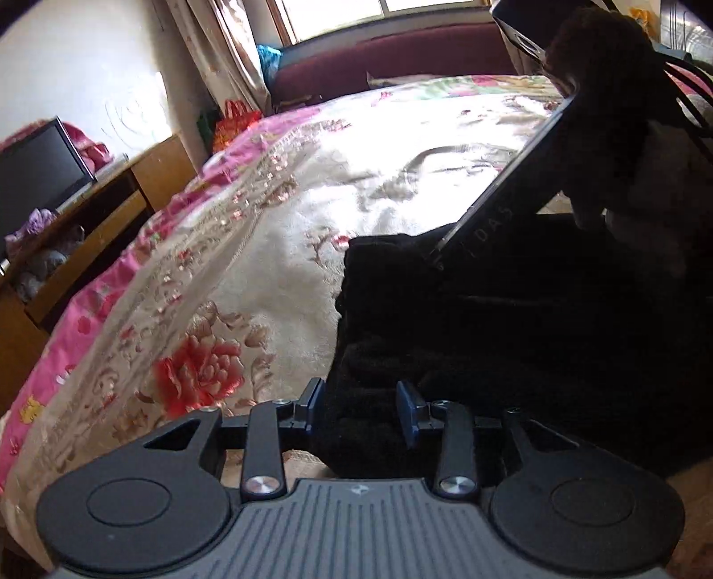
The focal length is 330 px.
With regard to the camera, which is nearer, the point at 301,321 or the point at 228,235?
the point at 301,321

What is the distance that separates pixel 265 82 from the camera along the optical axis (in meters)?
1.794

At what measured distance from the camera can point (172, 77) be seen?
1.602 m

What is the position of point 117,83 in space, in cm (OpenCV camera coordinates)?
(-137.9, -128.7, 117.6)

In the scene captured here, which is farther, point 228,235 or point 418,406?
point 228,235

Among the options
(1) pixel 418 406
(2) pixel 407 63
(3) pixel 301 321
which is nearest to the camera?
(1) pixel 418 406

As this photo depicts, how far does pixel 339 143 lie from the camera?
1.636 feet

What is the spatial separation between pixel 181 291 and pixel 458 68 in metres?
2.126

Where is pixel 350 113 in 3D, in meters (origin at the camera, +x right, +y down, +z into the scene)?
(-0.023, -0.530, 0.790)

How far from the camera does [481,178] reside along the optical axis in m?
0.330

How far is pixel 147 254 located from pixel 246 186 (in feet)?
0.734

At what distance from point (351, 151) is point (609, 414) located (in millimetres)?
459

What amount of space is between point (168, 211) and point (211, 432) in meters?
0.692

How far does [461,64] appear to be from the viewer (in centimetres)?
159.7

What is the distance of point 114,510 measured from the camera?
0.042 metres

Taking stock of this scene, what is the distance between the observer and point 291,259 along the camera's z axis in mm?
300

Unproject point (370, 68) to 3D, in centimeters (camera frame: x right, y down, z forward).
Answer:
(7.9, -151.9, 169.5)

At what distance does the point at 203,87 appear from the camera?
1896mm

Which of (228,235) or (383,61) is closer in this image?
(228,235)

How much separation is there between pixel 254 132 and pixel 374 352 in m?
1.062

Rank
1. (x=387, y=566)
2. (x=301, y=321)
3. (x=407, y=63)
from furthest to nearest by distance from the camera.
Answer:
(x=407, y=63), (x=301, y=321), (x=387, y=566)

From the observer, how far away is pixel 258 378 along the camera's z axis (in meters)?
0.224

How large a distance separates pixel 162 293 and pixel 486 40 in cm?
226.1
